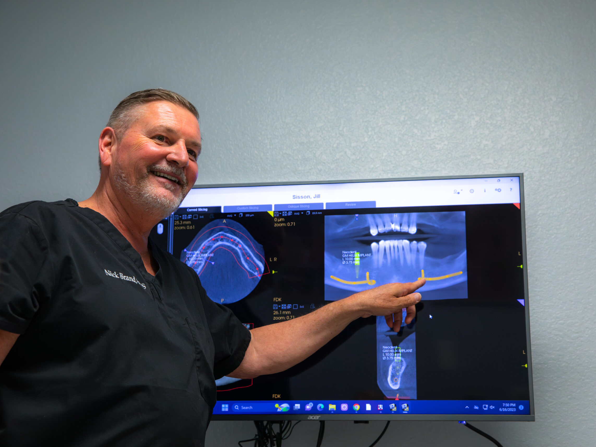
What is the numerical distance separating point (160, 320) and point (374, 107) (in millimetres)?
1214

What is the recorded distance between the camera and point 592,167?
5.87 ft

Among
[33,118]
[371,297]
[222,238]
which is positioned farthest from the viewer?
[33,118]

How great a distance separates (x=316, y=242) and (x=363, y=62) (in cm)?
80

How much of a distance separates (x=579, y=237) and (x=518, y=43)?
775mm

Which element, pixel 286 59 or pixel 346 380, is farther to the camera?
pixel 286 59

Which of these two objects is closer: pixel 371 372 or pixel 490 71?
pixel 371 372

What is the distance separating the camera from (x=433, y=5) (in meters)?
2.01

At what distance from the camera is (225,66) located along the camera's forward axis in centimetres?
216

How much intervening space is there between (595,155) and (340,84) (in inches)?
39.0

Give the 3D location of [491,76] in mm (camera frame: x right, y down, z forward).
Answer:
(747, -566, 1920)

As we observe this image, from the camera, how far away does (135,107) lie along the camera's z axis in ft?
4.81

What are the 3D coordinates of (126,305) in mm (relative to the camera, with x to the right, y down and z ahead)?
(-392, 189, 1160)

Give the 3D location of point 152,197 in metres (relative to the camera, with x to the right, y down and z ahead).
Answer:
(-0.39, -0.07, 1.37)

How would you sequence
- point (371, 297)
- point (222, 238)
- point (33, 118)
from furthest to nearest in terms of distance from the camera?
point (33, 118), point (222, 238), point (371, 297)

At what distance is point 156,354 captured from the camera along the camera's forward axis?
1183 millimetres

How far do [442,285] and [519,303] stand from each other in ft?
0.78

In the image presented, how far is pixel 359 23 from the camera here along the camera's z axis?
2063 mm

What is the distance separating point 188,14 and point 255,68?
41cm

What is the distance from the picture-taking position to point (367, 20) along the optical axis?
81.0 inches

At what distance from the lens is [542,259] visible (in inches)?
69.6

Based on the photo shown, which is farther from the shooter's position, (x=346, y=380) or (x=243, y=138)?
(x=243, y=138)

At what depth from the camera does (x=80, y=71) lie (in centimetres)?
227
